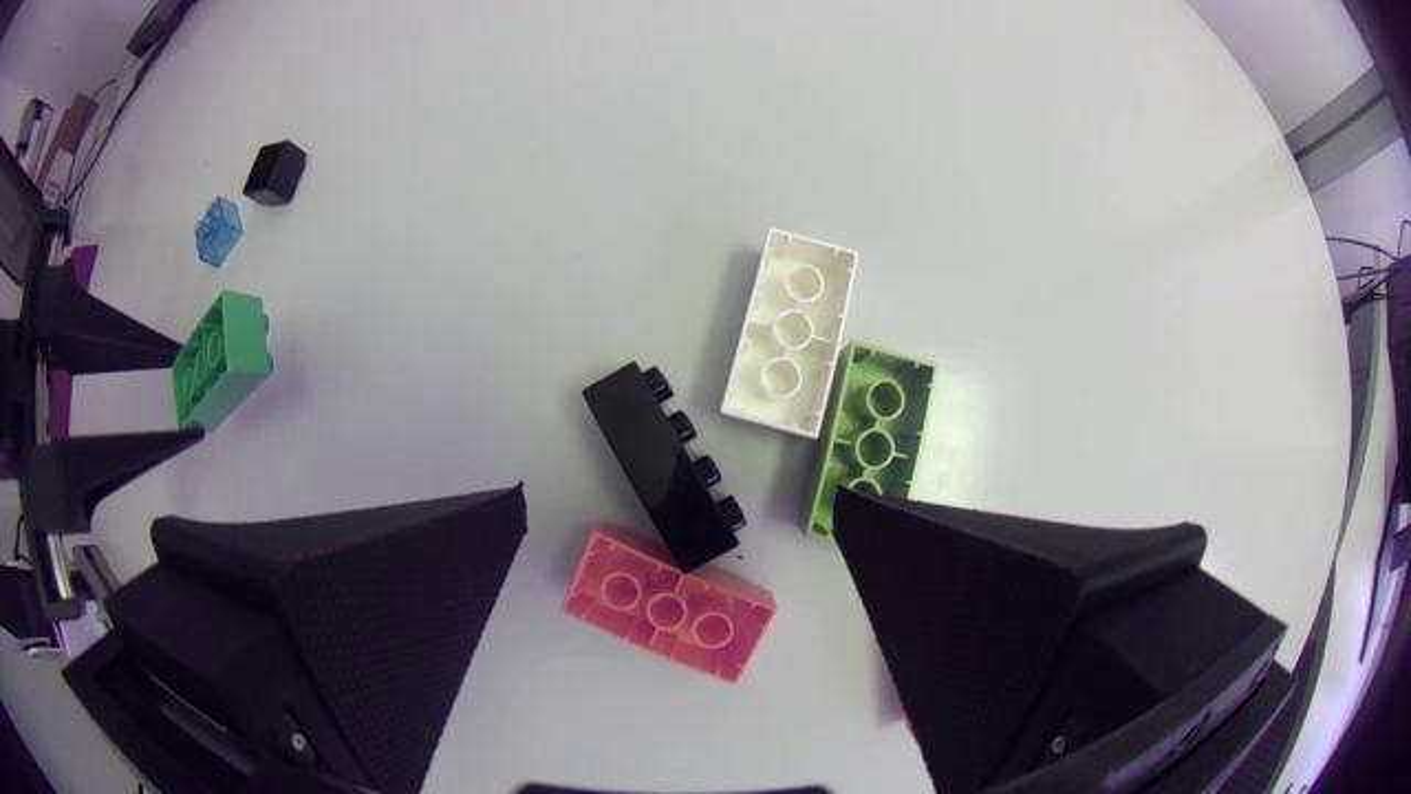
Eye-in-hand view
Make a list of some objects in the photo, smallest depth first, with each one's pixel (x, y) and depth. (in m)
1. black toy brick: [695, 528], 0.140 m
2. pink toy brick: [711, 620], 0.146 m
3. white toy brick: [790, 338], 0.157 m

